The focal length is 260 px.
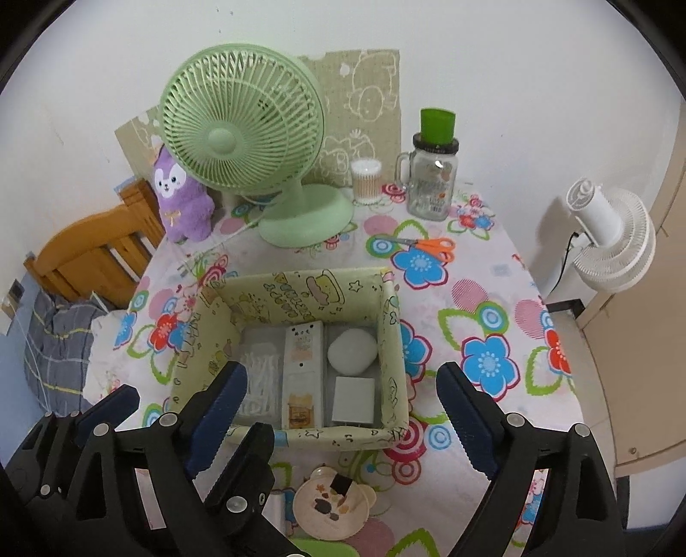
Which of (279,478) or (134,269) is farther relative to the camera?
(134,269)

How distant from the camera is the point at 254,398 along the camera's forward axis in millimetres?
255

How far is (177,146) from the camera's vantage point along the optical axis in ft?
0.824

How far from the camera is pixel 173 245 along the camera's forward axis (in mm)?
483

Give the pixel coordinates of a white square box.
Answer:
(354,401)

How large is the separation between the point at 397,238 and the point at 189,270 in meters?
0.368

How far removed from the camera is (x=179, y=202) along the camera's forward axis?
1.343 feet

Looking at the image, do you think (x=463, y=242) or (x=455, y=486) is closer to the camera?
(x=455, y=486)

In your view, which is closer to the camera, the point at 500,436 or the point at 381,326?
the point at 500,436

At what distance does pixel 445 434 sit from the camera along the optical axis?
0.230 m

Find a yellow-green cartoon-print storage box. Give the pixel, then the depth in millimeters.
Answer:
(392, 326), 208 millimeters

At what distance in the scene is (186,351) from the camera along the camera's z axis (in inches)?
8.41

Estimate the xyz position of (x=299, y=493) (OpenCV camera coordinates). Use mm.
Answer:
(-41, 197, 203)

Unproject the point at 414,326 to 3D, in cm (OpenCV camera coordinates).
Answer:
(8.9, 4.1, 31.1)

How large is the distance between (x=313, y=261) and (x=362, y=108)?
0.978 feet

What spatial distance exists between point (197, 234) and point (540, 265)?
3.379ft

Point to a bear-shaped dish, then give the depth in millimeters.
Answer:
(330, 506), 192 millimeters

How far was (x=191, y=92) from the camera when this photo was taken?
0.185 m

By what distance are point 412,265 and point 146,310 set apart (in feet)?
1.501

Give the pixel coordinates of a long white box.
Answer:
[302,377]

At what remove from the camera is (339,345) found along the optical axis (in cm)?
28.0
